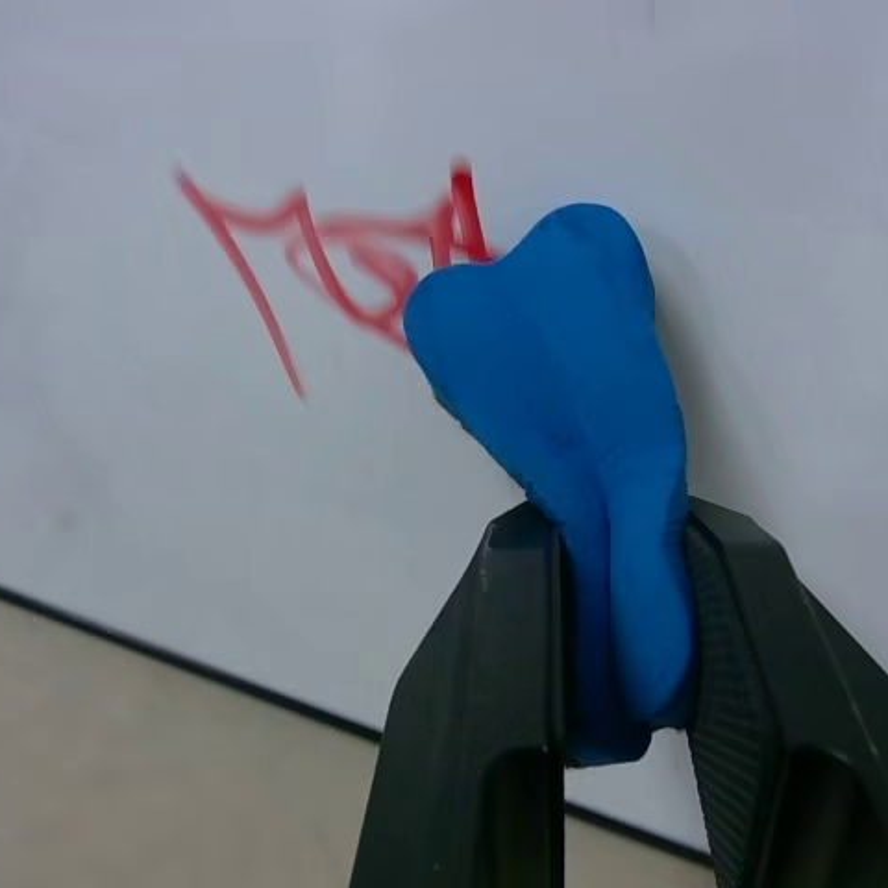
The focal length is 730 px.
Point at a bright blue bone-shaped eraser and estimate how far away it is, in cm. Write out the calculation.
Pixel: (533, 343)
Edges: (509, 254), (687, 709)
Size in pixels = sqrt((687 - 509)^2 + (709 - 254)^2) = 489 px
Actual size ≈ 6.2 cm
Depth = focal length * actual size / size in pixels = 730 * 6.2 / 489 = 9.3 cm
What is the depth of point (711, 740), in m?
0.074
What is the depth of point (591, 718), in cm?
8.1
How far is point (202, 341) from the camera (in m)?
0.130
